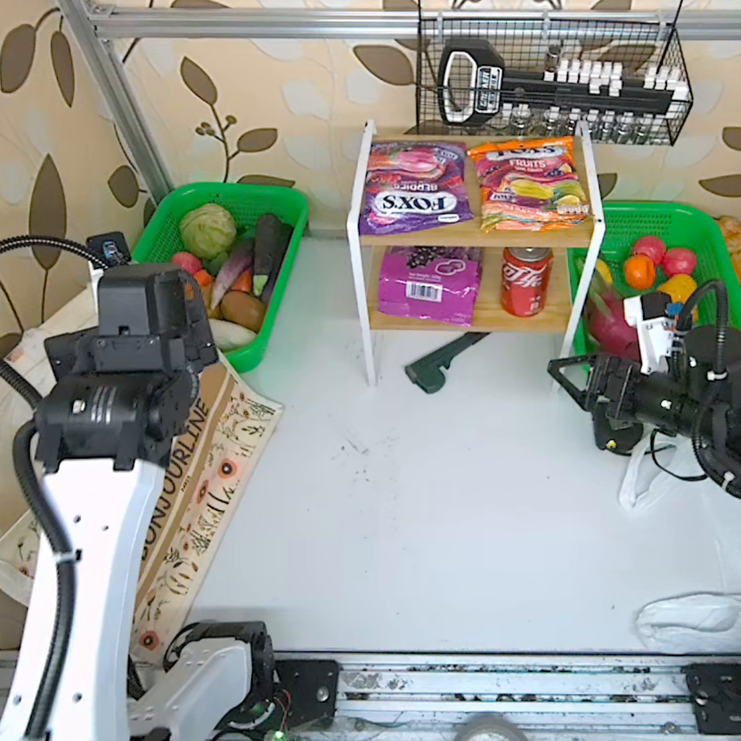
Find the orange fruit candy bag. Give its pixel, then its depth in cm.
(523, 191), 77.0 cm
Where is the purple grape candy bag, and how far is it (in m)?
(432, 283), 0.855 m
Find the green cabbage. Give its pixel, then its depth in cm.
(208, 231), 112.2 cm
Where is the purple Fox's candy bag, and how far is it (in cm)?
(401, 191), 77.8 cm
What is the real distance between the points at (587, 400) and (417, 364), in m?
0.383
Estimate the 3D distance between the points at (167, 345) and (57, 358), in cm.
15.1
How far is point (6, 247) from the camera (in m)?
0.531
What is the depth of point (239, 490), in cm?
90.9
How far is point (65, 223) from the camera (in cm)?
92.1
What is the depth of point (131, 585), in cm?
43.5
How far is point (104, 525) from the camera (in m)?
0.412
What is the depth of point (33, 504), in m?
0.407
